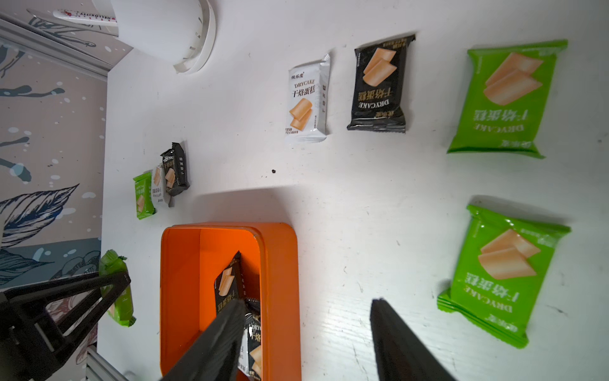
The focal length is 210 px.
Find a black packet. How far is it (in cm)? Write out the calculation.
Pixel: (377, 114)
Edges: (355, 79), (403, 84)
Size in the image = sqrt((403 - 355)**2 + (84 - 79)**2) = 48 px
True size ~ 4.3 cm
Distance = focal length * true size / size in the image = 210 * 4.3 / 48 = 18.8 cm
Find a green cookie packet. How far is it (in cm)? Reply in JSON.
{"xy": [113, 265], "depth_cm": 22.4}
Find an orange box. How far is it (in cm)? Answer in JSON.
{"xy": [199, 248], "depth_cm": 33.7}
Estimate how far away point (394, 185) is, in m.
0.195
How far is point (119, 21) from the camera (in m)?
0.259
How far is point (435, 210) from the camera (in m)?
0.178
